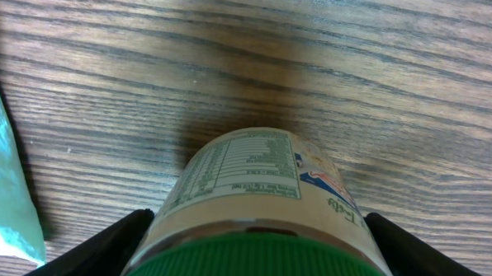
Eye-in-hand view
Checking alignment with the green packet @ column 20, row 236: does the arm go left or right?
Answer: left
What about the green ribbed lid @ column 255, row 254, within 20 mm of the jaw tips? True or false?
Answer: false
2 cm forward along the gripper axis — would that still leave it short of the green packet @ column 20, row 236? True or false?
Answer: false
